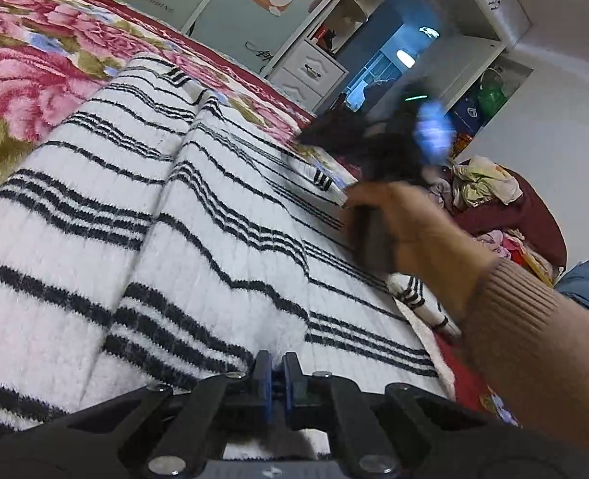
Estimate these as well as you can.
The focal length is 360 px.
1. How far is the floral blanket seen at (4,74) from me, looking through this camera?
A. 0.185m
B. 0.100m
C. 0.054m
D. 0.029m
A
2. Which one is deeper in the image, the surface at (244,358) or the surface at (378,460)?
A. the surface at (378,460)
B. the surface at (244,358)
B
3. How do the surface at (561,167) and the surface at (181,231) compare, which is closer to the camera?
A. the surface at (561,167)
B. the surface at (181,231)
B
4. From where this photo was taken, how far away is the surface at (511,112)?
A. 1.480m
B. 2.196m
B
